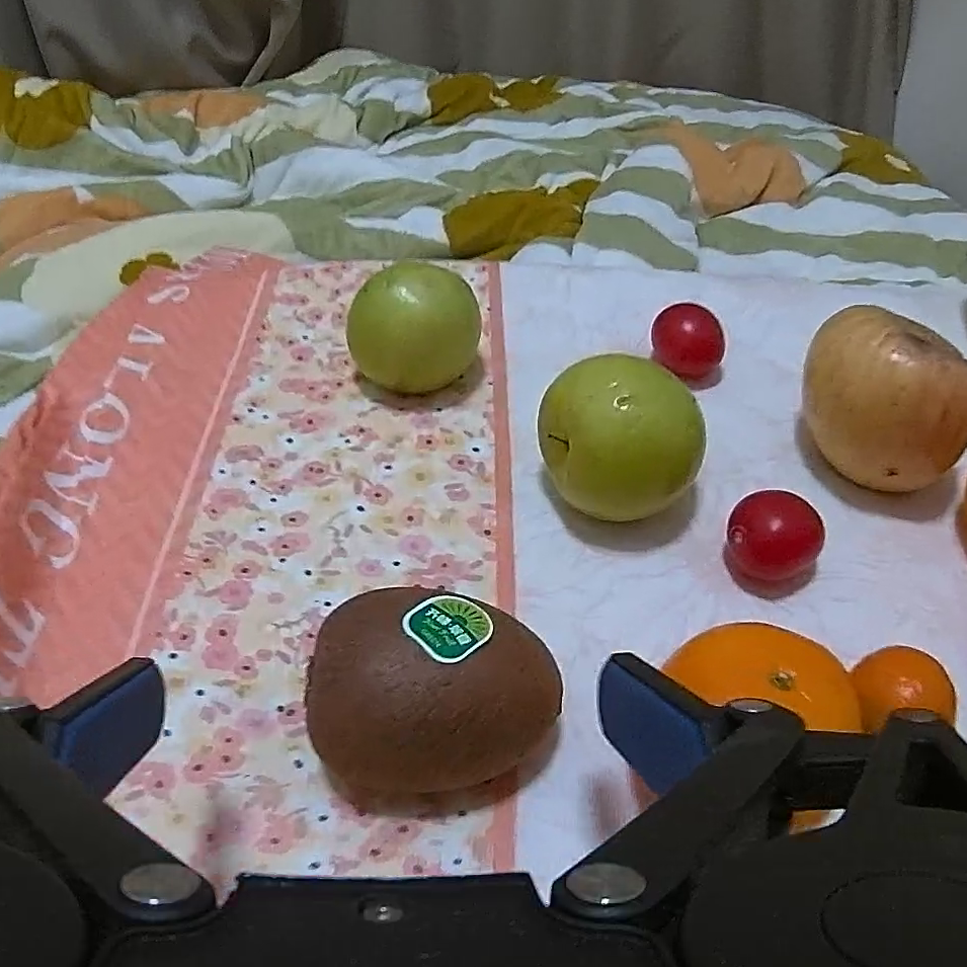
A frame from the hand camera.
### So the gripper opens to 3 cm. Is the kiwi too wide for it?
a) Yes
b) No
a)

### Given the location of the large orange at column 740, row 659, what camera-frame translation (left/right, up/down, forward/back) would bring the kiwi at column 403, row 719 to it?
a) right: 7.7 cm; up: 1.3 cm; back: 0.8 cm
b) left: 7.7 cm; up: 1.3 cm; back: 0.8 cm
a)

